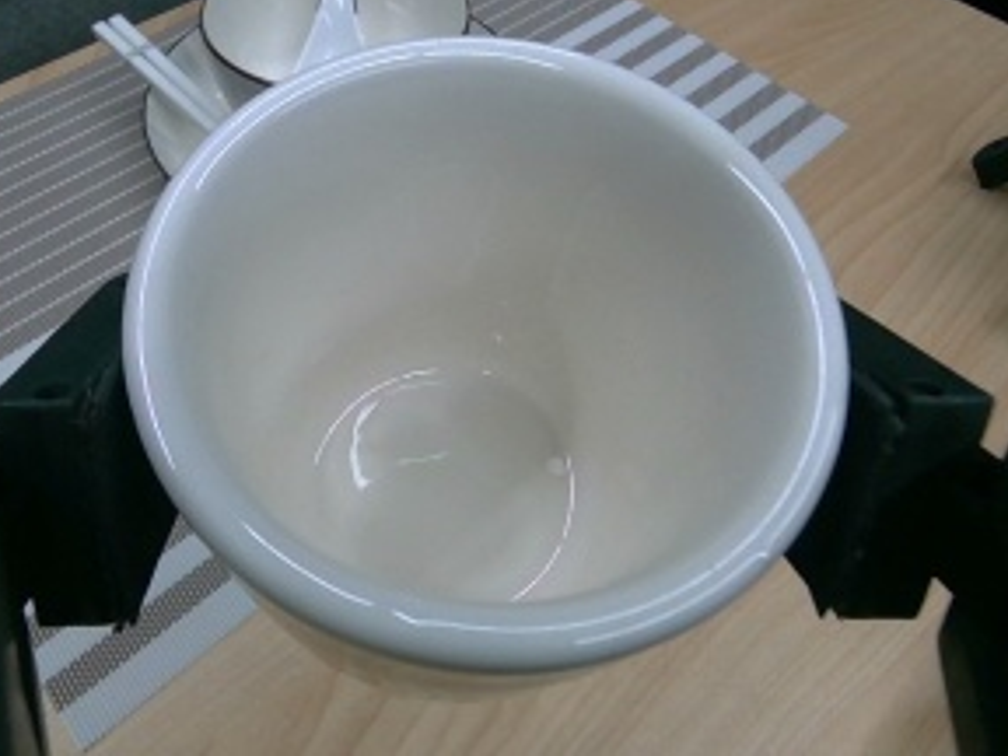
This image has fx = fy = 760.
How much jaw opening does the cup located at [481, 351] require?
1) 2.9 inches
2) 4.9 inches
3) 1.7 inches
1)

